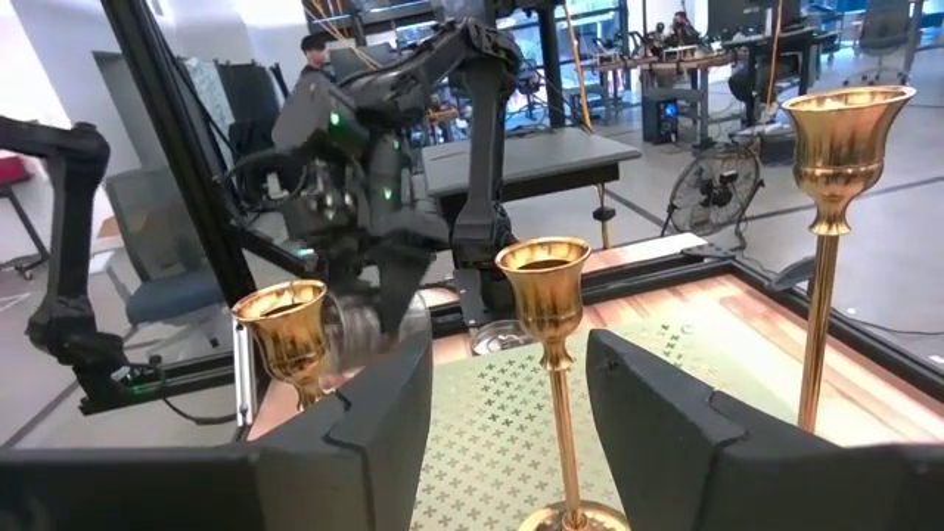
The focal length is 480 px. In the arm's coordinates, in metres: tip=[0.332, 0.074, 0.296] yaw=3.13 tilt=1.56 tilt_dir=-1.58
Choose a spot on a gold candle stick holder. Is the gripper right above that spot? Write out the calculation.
Gold candle stick holder: at (289, 348)
Spot straight below the gripper: below the picture
Error right in the picture ≈ -0.079 m
Error up in the picture ≈ 0.053 m
Picture right, in the arm's axes = (cos(yaw), sin(yaw)) = (cos(3.13), sin(3.13)) = (-1.000, 0.012)
Picture up, in the arm's axes = (-sin(yaw), cos(yaw)) = (-0.012, -1.000)
Move = error right · picture right + error up · picture up = -0.079 · (-1.000, 0.012) + 0.053 · (-0.012, -1.000) = (0.078, -0.054) m
Goal = tip + move = (0.332, 0.074) + (0.078, -0.054) = (0.410, 0.020) m
Length of the move = √(0.078² + (-0.054)²) = 0.095 m
Lined up (within 0.02 m)? 0.095 ≥ 0.02, so no
